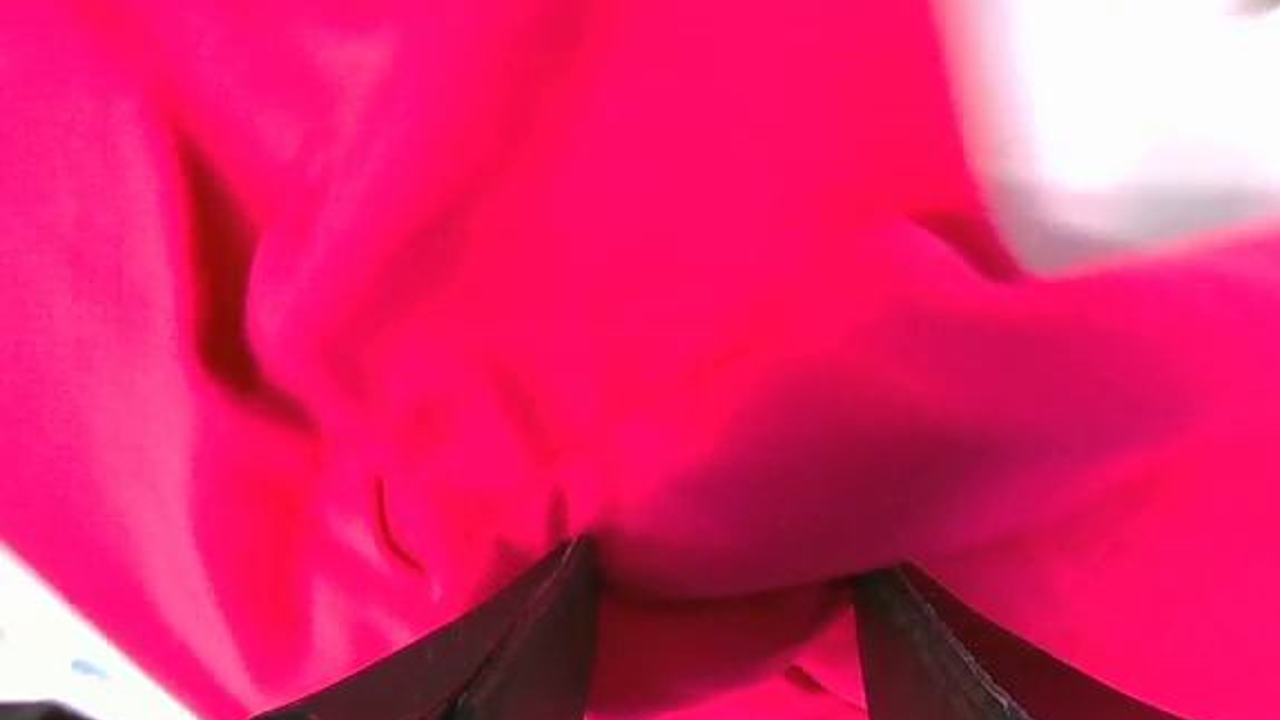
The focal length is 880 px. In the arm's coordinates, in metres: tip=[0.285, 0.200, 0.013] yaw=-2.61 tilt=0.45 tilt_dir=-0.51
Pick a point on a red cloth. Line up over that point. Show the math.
Red cloth: at (442, 244)
Going straight down, the gripper lands at: (723, 562)
Gap right in the image ≈ -0.043 m
Gap up in the image ≈ 0.053 m
Image right, in the arm's axes = (cos(yaw), sin(yaw)) = (cos(-2.61), sin(-2.61)) = (-0.862, -0.507)
Image up, in the arm's axes = (-sin(yaw), cos(yaw)) = (0.507, -0.862)
Move = gap right × image right + gap up × image up = -0.043 × (-0.862, -0.507) + 0.053 × (0.507, -0.862) = (0.064, -0.024) m
Goal = tip + move = (0.285, 0.200) + (0.064, -0.024) = (0.349, 0.176) m
Distance to move = √(0.064² + (-0.024)²) = 0.068 m
Lined up already (within 0.02 m)? 0.068 ≥ 0.02, so no
